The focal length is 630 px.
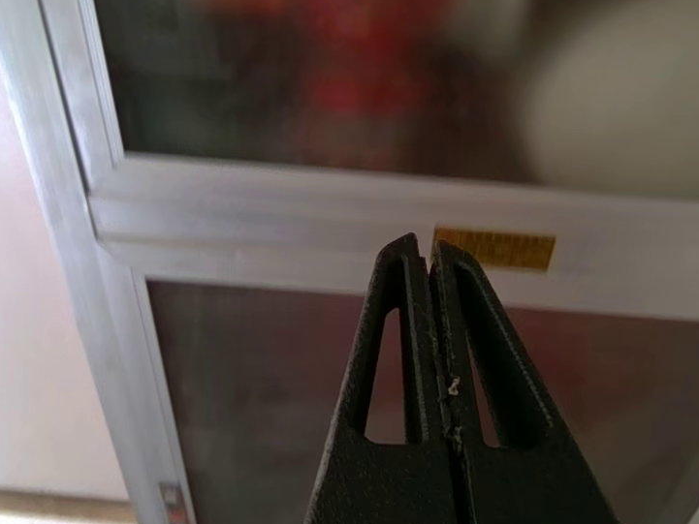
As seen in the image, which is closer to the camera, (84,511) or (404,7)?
(404,7)

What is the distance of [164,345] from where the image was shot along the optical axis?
568mm

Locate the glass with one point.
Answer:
(371, 31)

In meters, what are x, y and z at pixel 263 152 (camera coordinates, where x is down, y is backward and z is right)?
(-0.077, -0.451, -0.061)

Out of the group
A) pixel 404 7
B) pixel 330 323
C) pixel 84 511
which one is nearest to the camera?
pixel 404 7

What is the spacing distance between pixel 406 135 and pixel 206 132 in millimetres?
140

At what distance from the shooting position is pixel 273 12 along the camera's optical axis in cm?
39.6

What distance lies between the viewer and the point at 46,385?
3.076ft

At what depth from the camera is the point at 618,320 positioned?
0.502m

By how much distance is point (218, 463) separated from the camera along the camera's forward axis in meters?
0.663

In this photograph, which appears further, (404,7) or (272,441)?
(272,441)

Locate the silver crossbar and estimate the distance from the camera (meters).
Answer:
(333,217), 0.473 meters

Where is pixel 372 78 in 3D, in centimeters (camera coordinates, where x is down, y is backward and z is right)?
(-11.8, -41.3, 1.5)

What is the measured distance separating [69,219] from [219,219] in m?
0.121

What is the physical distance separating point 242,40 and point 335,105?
71mm

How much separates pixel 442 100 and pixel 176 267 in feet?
0.817

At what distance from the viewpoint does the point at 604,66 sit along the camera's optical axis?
0.393m

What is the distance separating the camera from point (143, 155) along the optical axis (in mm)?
462

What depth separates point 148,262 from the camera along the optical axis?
0.513 meters
